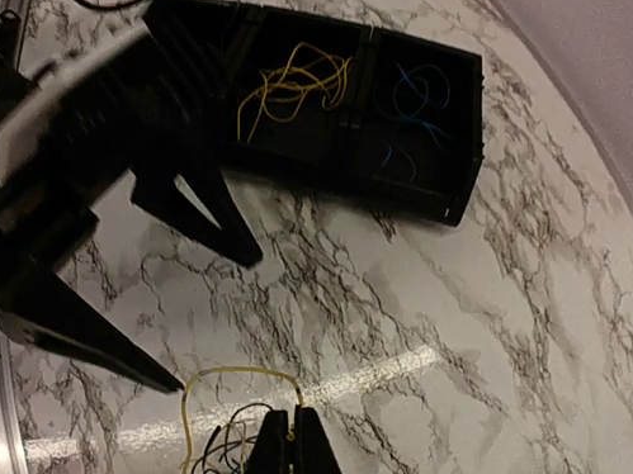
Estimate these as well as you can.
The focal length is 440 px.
Operator: I'm trying to figure out if the point at (81, 213) or the point at (292, 247) is closer to the camera. Which?
Robot: The point at (81, 213).
Operator: How far do you reckon the point at (404, 302) is from the point at (450, 363)?
Robot: Approx. 2.8 inches.
Operator: Find the real distance, not the image one, between the point at (267, 465) and the point at (623, 194).
Robot: Approx. 22.1 inches.
Operator: How far away from the viewer does the point at (542, 103) sit?
Robot: Approx. 19.7 inches.
Operator: i need the depth for the point at (267, 465)
Robot: Approx. 2.9 inches.
Operator: Now determine: the point at (623, 194) or the point at (450, 363), which is farther from the camera?
Robot: The point at (623, 194).
Operator: Checking: how far is the point at (404, 302) from my camera right now?
Robot: Approx. 15.3 inches.
Operator: In three-dimensional space, how far apart are the point at (81, 213) and the point at (292, 247)?
Robot: Approx. 9.9 inches.
